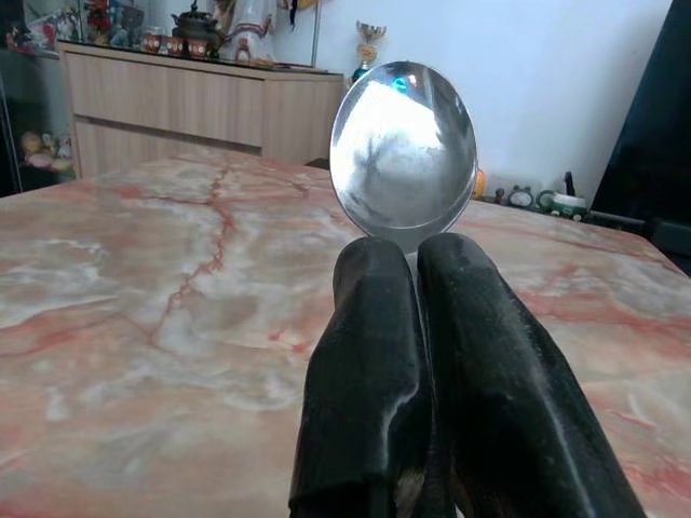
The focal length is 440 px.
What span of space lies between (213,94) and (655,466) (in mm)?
1038

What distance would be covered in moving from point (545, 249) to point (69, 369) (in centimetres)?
60.2

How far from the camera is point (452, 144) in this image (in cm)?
11.7

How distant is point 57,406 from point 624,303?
55.5 centimetres

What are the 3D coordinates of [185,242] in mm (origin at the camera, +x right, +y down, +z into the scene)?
(-179, -12, 489)

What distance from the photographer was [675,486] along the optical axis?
26.3 centimetres

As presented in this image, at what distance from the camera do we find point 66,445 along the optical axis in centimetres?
23.4

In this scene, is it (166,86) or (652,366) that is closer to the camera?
(652,366)

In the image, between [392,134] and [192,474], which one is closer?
[392,134]

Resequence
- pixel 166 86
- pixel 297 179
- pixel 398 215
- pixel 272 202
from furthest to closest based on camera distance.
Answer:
pixel 166 86 > pixel 297 179 > pixel 272 202 > pixel 398 215

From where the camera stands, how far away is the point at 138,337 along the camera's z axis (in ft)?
1.066

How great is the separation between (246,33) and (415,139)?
4.361 feet

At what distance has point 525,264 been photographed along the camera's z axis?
0.563m

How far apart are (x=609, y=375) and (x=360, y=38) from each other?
135.7 cm

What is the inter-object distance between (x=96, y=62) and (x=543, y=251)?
1120 mm

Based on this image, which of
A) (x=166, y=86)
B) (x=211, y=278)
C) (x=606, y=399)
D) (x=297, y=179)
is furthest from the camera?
(x=166, y=86)

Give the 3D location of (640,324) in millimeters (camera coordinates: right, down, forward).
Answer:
(319, 77, 454)

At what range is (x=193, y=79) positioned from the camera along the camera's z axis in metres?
1.017

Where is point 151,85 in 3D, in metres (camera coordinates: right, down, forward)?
(-0.470, -0.411, 1.055)

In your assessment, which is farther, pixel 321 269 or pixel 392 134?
pixel 321 269

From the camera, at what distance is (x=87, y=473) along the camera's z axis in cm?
22.1

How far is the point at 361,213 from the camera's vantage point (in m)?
0.118

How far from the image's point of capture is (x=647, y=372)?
0.370 meters
